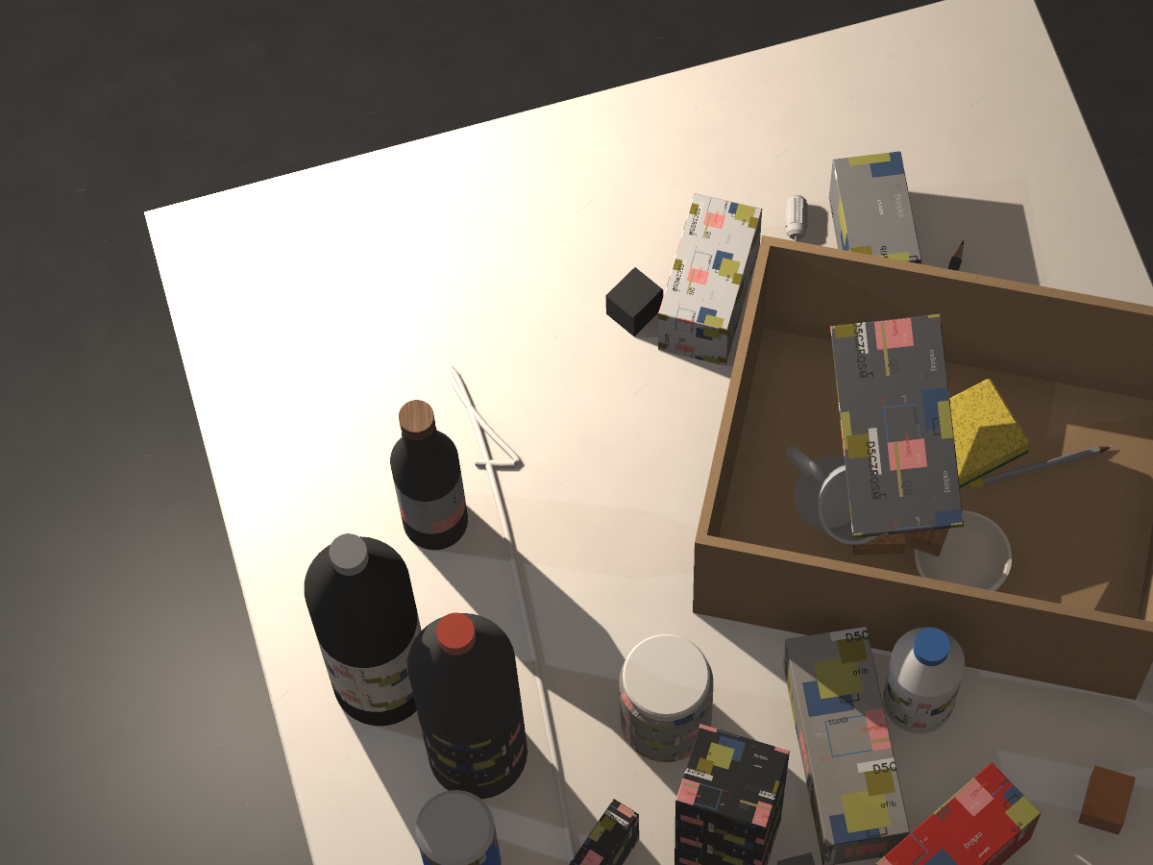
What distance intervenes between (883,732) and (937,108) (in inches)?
26.12

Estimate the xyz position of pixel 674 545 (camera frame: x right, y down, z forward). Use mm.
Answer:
(89, 103, 2677)

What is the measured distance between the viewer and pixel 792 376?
107.83 inches

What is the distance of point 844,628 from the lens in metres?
2.601

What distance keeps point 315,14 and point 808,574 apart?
1489 millimetres

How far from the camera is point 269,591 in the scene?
2669 mm

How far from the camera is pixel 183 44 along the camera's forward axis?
372.1 centimetres

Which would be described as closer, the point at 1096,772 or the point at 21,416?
the point at 1096,772

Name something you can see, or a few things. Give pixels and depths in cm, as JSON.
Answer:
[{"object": "jar", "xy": [665, 697], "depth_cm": 248.8}, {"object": "box", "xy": [729, 801], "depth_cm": 237.1}]

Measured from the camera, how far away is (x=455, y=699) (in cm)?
236.1

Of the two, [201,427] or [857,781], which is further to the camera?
[201,427]

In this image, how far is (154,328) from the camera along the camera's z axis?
3560mm

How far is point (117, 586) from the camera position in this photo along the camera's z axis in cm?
342.5

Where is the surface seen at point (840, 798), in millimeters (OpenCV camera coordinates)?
(225, 312, 2509)

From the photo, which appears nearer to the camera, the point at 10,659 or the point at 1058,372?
the point at 1058,372

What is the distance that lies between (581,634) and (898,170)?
52.7cm

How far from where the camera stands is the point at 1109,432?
2707 millimetres

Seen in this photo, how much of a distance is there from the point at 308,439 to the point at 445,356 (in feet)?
0.495
